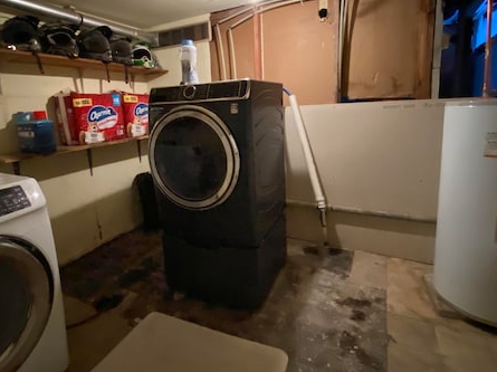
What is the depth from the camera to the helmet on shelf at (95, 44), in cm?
212.7
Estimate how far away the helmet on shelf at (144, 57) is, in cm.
263.9
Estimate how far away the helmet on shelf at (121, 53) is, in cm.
237.3
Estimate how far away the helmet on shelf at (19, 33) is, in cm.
178.0
